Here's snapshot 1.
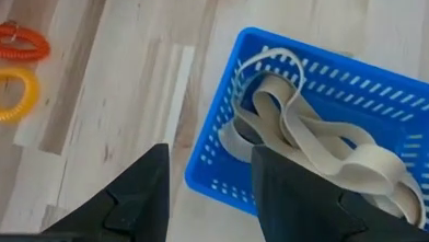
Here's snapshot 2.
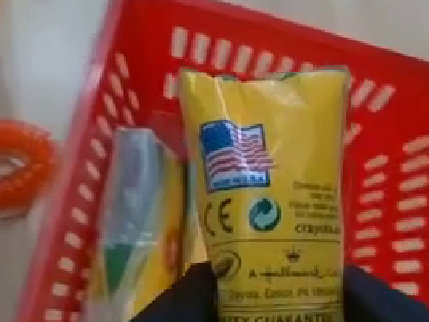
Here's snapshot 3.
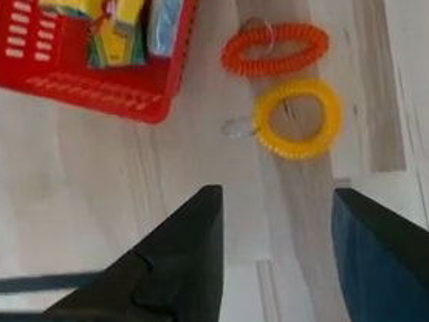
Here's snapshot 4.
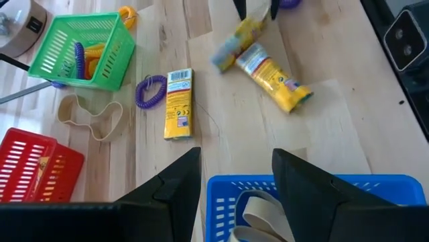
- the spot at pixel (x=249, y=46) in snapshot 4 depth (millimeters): 274
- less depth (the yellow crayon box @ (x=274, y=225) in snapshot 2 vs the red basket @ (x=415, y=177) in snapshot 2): yellow crayon box
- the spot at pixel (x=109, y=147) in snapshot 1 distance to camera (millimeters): 283
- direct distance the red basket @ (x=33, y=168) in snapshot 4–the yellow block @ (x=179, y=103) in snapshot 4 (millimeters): 269
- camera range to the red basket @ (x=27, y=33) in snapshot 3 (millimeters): 307
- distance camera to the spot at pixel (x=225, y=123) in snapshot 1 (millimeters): 259
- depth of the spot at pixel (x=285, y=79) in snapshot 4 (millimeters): 234
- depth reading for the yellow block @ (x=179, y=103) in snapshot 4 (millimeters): 278
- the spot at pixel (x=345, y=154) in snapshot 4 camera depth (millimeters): 213
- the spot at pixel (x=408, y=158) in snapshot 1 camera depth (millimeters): 268
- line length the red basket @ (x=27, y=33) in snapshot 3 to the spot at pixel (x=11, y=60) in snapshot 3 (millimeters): 21
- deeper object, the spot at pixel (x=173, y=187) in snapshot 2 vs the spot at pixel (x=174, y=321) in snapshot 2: spot at pixel (x=173, y=187) in snapshot 2
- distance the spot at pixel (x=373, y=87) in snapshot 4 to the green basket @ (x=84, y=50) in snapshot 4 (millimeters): 410
